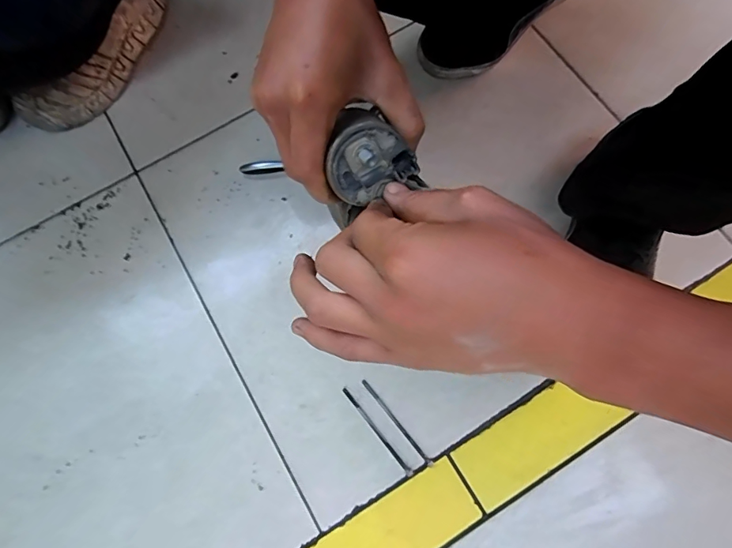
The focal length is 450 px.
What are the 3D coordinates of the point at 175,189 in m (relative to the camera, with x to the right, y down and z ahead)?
(-0.259, -0.114, 0.614)

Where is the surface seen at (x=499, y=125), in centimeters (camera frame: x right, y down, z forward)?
(18.3, -20.4, 62.2)

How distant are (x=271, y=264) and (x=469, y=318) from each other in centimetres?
42.3

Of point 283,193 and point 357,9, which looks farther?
point 283,193

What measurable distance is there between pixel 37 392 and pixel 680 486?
0.746 m

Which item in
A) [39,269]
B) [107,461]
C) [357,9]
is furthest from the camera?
[39,269]

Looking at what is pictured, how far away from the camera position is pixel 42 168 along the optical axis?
0.621m

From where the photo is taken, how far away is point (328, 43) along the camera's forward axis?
257mm

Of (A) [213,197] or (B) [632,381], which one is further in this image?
(A) [213,197]

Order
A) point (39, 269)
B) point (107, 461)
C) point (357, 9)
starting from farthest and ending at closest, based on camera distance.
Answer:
1. point (39, 269)
2. point (107, 461)
3. point (357, 9)

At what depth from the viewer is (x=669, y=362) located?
0.176 meters

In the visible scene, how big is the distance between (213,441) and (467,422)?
11.60 inches

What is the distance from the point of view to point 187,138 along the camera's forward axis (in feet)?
2.093

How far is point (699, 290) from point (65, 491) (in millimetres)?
776

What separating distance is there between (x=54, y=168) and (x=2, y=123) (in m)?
0.114

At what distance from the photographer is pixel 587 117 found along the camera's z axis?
0.624 meters

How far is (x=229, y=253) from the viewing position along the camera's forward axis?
0.597m

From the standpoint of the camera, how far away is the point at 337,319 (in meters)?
0.225

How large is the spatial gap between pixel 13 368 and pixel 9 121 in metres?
0.357

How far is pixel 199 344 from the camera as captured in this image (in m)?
0.560

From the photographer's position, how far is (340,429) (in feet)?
1.722

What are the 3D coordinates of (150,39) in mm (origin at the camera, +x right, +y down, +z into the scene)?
(-319, -347, 668)
